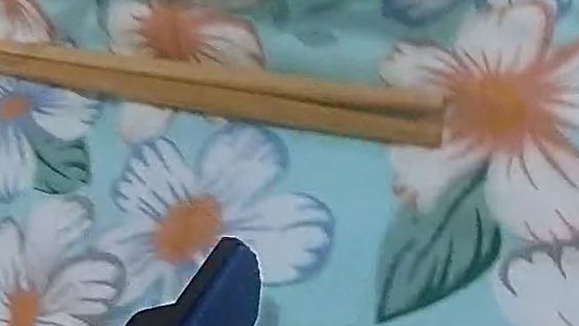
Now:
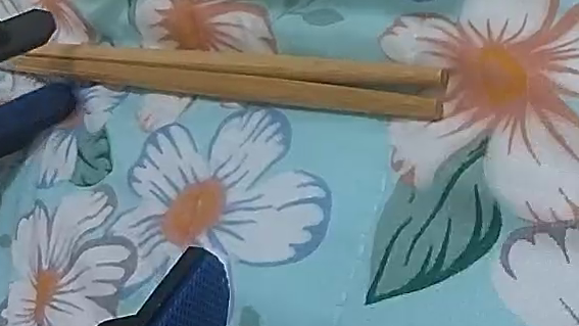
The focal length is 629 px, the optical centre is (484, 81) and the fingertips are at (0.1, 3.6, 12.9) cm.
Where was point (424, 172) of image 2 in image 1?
[426, 196]
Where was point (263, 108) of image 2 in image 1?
[254, 126]
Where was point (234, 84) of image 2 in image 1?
[221, 99]
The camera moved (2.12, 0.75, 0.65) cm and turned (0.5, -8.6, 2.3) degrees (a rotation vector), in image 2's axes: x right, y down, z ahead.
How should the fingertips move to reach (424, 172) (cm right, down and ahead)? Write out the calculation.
In image 1: (426, 196)
Lens distortion: small
With the camera's turn undone = (426, 196) rotated by (-0.5, 8.6, -2.3) degrees = (525, 202)
Disparity in x = 525 − 424 = 101 px
Pixels from centre = 525 − 484 = 41 px
Depth = (focal length × move right − pixels from centre × move ahead) ÷ disparity = (629 × 2.12 − 41 × 0.65) ÷ 101 = (1333.48 − 26.65) ÷ 101 = 1306.83 ÷ 101 = 12.9 cm
Right of the camera = (x − centre x) × depth ÷ focal length = (424 − 484) × 12.9 ÷ 629 = -1.2 cm
Down from the camera = (y − centre y) × depth ÷ focal length = (172 − 81) × 12.9 ÷ 629 = 1.9 cm
From the fingertips = (right, down, depth) − fingertips = (-1.2, 1.9, 12.9) − (0.1, 3.6, 12.9) = (-1.3, -1.7, 0.0) cm
Between the fingers? maybe
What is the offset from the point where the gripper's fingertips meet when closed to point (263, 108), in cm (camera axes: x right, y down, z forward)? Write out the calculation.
In image 1: (254, 126)
Lens distortion: small
With the camera's turn undone = (254, 126) rotated by (-0.5, 8.6, -2.3) degrees = (358, 137)
Disparity in x = 358 − 263 = 95 px
Pixels from centre = 358 − 484 = -126 px
Depth = (focal length × move right − pixels from centre × move ahead) ÷ disparity = (629 × 2.12 − (-126) × 0.65) ÷ 95 = (1333.48 − (-81.9)) ÷ 95 = 1415.38 ÷ 95 = 14.9 cm
Right of the camera ≈ -5.4 cm
Down from the camera ≈ 0.7 cm
From the fingertips = (right, down, depth) − fingertips = (-5.4, 0.7, 14.9) − (0.1, 3.6, 12.9) = (-5.5, -2.9, 2.0) cm
Between the fingers? no
